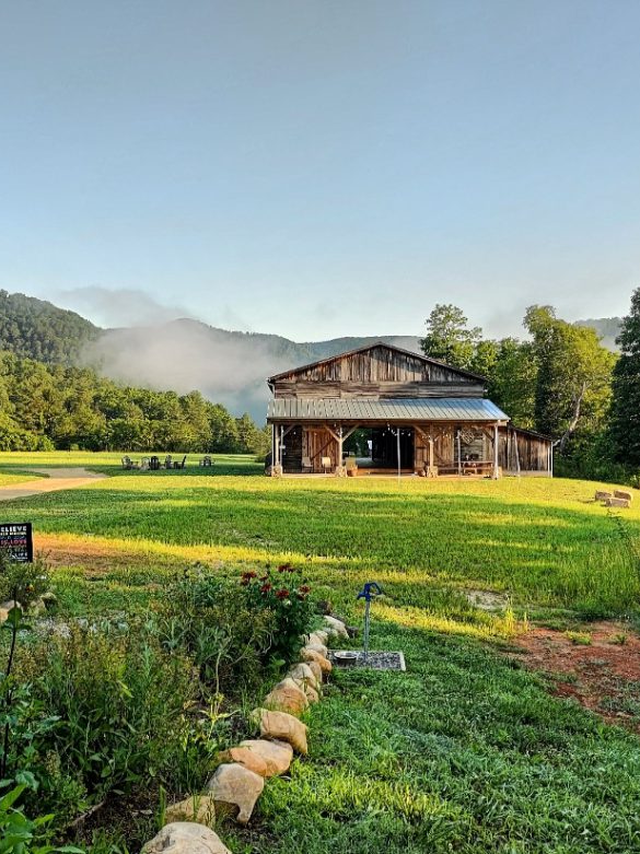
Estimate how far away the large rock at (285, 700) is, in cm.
361.1
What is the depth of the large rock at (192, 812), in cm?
244.9
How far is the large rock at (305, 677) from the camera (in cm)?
408.2
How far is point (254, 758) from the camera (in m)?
2.922
